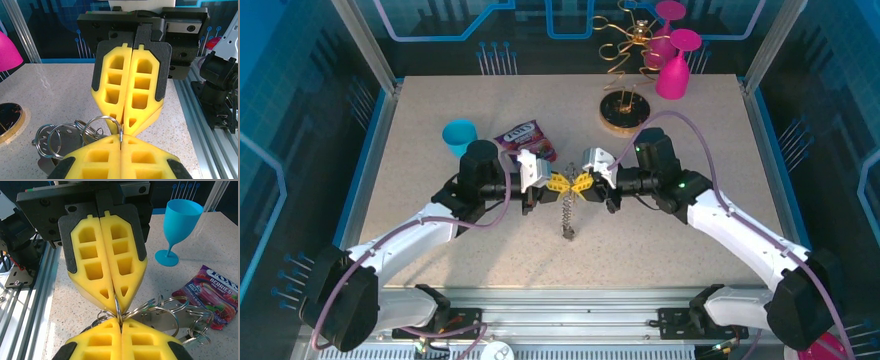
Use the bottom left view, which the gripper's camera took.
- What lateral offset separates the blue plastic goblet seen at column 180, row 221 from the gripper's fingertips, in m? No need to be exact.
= right: 0.14
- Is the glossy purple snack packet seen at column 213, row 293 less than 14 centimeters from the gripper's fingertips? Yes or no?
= no
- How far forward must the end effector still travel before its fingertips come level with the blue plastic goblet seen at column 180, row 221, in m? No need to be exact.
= 0.28
